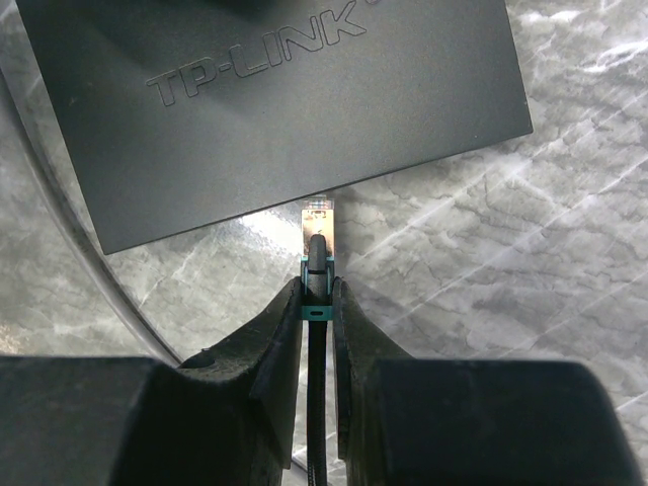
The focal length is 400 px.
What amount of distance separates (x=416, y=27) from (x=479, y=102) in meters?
0.030

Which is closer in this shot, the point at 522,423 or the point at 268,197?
the point at 522,423

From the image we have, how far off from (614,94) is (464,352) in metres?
0.107

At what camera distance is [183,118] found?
139mm

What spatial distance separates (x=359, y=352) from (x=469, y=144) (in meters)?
0.077

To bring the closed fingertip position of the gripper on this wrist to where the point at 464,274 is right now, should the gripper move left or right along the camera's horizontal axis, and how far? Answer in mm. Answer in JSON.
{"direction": "right", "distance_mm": 57}

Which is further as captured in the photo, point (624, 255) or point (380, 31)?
point (624, 255)

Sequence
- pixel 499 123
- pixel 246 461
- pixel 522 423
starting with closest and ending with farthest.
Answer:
pixel 522 423, pixel 246 461, pixel 499 123

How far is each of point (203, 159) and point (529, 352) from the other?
0.143 meters

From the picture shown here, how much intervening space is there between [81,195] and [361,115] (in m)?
0.136

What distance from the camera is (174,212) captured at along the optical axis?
0.477 feet

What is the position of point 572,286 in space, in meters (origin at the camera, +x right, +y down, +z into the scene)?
(0.090, 0.017, 0.148)

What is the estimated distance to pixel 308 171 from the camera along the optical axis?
134 mm

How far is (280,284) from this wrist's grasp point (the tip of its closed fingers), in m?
0.026

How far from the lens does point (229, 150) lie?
13.8 centimetres

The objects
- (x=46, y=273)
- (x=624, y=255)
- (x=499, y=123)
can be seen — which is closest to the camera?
(x=499, y=123)

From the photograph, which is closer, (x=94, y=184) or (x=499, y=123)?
(x=499, y=123)

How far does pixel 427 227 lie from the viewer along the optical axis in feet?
0.506

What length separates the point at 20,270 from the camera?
19.4 centimetres

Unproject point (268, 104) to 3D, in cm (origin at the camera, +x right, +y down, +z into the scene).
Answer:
(-2.1, -4.5, 13.3)

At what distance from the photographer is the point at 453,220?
0.152m

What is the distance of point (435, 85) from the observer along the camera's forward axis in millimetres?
123

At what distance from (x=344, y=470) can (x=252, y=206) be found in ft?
0.295

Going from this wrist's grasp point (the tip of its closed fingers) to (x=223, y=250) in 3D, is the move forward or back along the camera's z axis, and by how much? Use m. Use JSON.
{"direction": "forward", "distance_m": 0.023}

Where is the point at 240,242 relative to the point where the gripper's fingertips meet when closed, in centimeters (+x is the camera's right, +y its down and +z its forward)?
(-3.3, -1.8, 2.0)

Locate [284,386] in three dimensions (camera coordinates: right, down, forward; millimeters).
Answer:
(-11, 34, 92)

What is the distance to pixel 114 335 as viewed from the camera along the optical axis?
0.622ft
